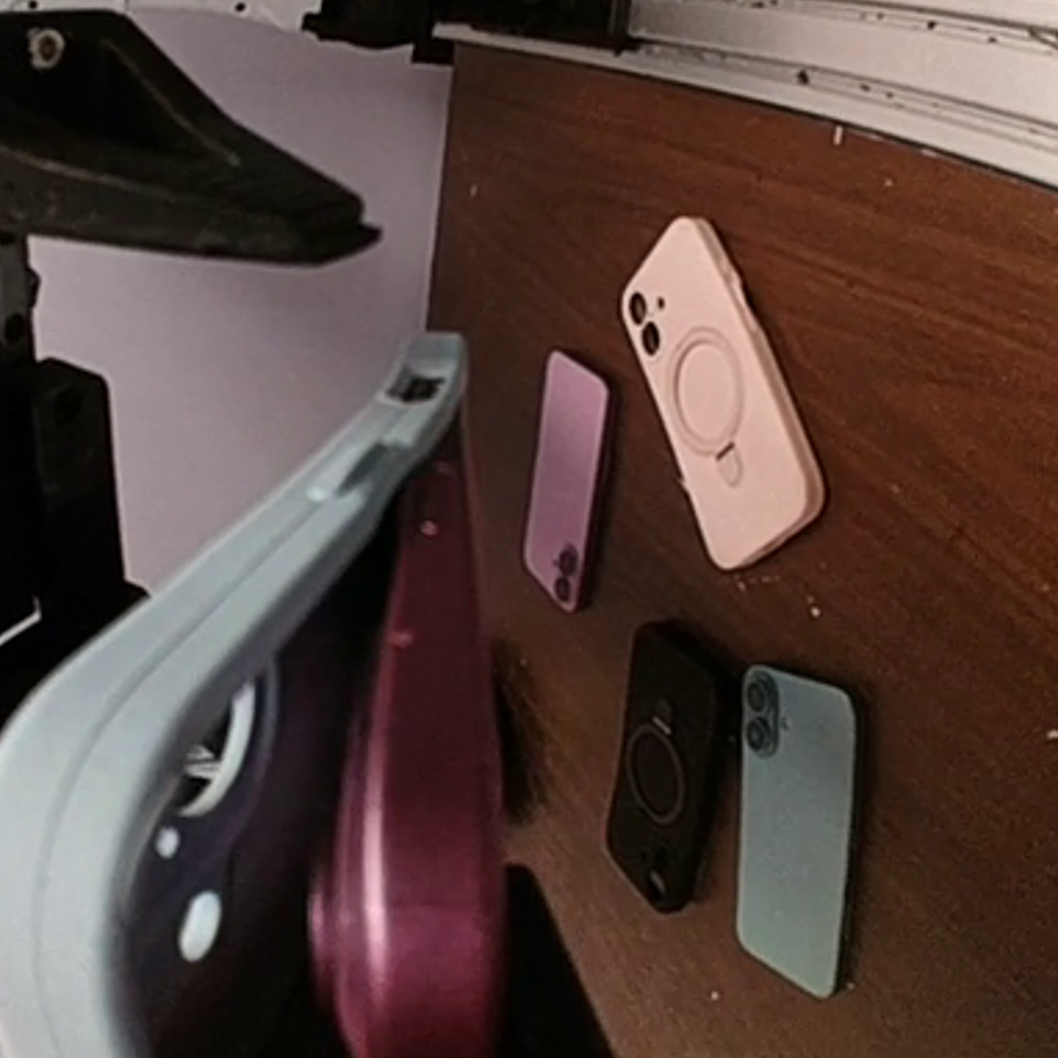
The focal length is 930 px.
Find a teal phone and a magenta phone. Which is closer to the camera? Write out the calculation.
Teal phone: pixel (799, 724), depth ≈ 35.3 cm
Magenta phone: pixel (577, 400), depth ≈ 52.0 cm
Compare the depths: 35.3 < 52.0
Answer: teal phone
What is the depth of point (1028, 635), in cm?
25.4
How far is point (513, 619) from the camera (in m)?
0.63
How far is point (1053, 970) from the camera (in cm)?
22.8
